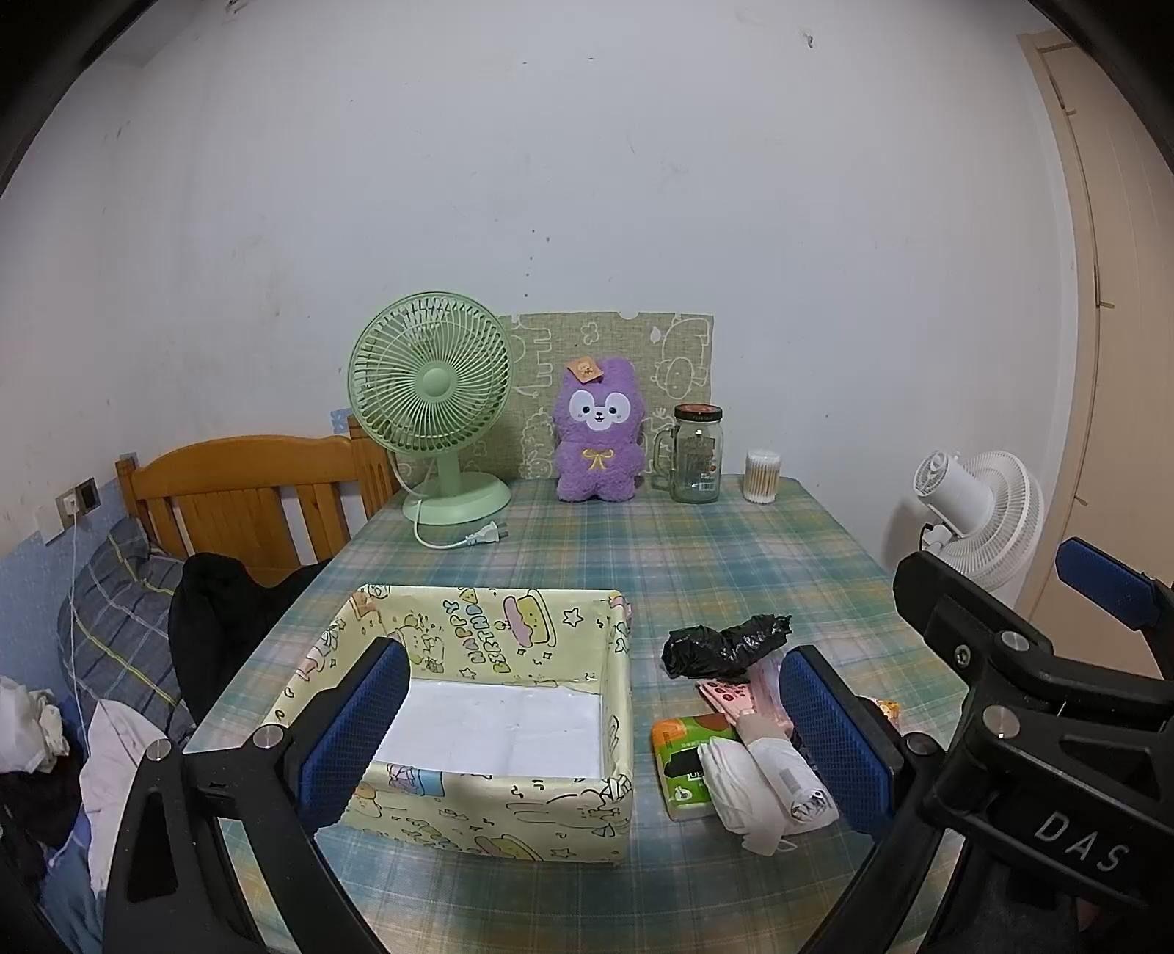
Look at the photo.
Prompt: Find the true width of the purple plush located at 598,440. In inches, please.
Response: 5.0 inches.

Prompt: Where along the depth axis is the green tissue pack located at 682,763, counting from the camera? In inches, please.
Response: 9.9 inches.

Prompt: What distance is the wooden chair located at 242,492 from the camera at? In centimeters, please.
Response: 76.2 centimeters.

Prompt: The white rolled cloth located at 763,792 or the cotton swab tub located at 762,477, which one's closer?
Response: The white rolled cloth.

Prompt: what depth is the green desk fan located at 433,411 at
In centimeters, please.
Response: 52.5 centimeters.

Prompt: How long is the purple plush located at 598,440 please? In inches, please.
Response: 7.3 inches.

